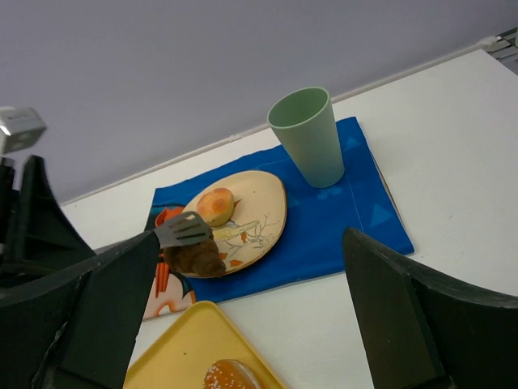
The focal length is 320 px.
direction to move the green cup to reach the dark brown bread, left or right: left
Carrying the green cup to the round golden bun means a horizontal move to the left in the frame.
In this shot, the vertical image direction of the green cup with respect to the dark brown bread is up.
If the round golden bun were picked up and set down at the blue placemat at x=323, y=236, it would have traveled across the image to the right.
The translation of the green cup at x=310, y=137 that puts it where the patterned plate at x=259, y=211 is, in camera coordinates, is 2.5 in left, 3.8 in down and 3.4 in forward.
